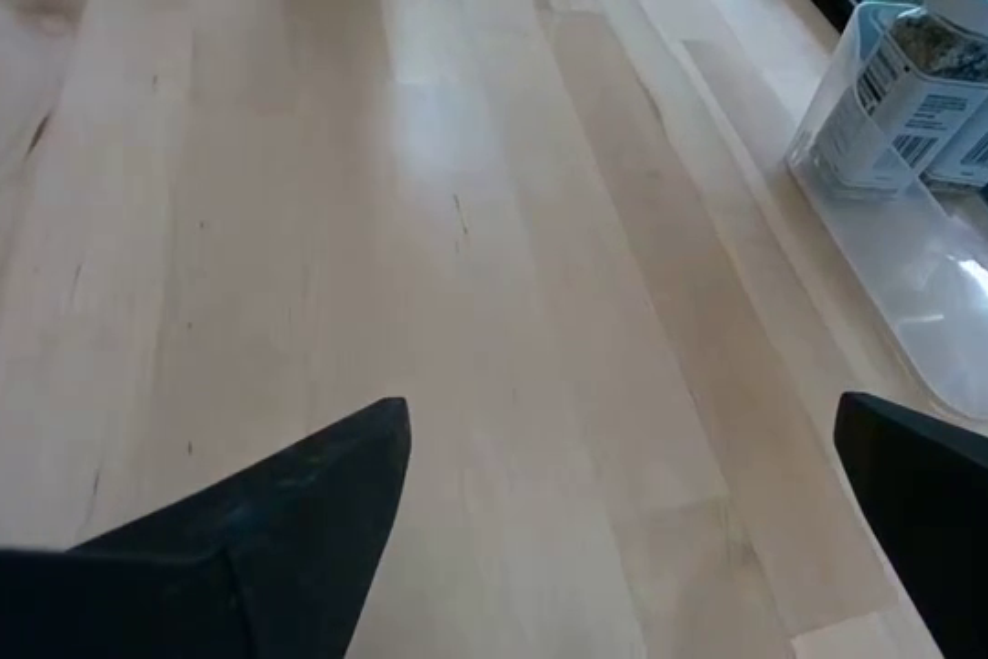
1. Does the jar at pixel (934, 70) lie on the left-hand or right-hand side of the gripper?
It's right for the jar at pixel (934, 70).
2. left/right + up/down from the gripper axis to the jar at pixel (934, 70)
Go 15.2 cm right and 7.2 cm up.
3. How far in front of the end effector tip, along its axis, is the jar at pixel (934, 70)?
Something like 18.7 cm.
